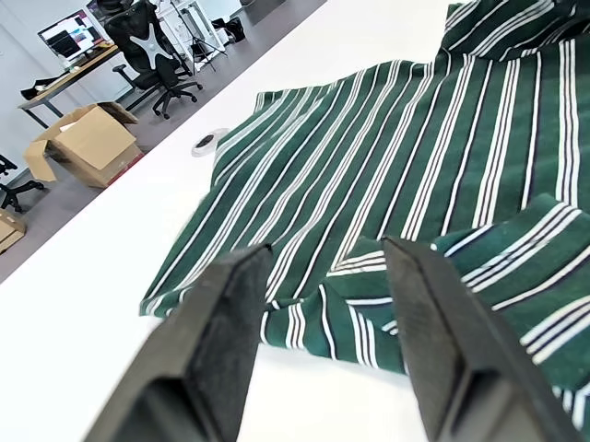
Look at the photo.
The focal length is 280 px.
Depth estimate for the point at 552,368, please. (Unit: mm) 106 millimetres.
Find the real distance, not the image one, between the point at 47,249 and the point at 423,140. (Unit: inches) 18.1 inches.
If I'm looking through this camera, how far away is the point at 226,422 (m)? 0.063 metres.
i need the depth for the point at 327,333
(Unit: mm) 145 millimetres.
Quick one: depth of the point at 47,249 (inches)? 14.1 inches.
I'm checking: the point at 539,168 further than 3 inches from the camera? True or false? True.
